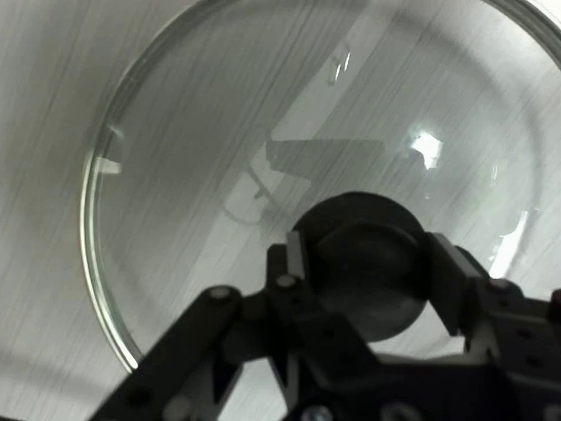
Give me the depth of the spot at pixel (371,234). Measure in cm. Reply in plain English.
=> Seen from the camera, the spot at pixel (371,234) lies at a depth of 15.7 cm.
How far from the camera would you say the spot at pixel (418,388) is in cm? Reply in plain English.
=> Relative to the camera, the spot at pixel (418,388) sits at a depth of 8.8 cm.
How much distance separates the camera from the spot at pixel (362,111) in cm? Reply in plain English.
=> The spot at pixel (362,111) sits 23.9 cm from the camera.
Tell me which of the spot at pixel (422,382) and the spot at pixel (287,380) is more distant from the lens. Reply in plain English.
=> Between the spot at pixel (422,382) and the spot at pixel (287,380), the object deeper in the scene is the spot at pixel (287,380).
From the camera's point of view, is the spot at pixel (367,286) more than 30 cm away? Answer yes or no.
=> No.
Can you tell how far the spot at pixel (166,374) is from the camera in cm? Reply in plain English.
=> The spot at pixel (166,374) sits 9.1 cm from the camera.
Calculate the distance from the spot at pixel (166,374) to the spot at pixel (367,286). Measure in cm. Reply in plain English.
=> The spot at pixel (166,374) and the spot at pixel (367,286) sit about 8.6 cm from each other.
